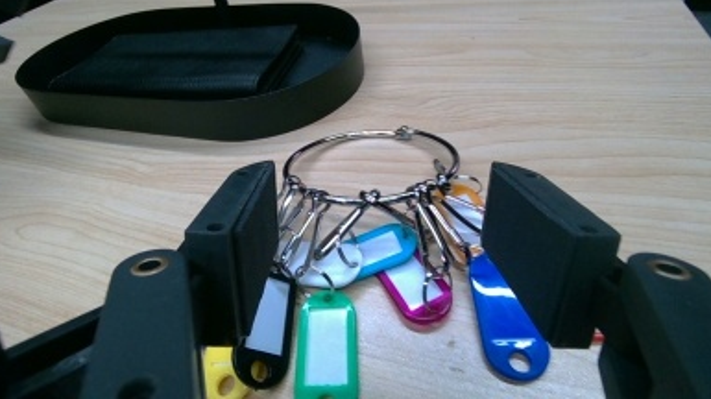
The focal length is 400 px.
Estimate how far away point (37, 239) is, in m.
0.215
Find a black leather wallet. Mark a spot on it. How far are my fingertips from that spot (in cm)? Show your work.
Where the fingertips would meet: at (380, 200), depth ≈ 11.2 cm
Black leather wallet: at (222, 61), depth ≈ 30.1 cm
Forward = object depth - fingertip depth = 30.1 - 11.2 = 18.9 cm
Right of the fingertips ≈ -10.3 cm
Down from the fingertips ≈ -9.3 cm
Straight-line distance = √(forward² + right² + down²) = √(18.9² + (-10.3)² + (-9.3)²) = 23.4 cm
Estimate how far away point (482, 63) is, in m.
0.290
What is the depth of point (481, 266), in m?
0.158
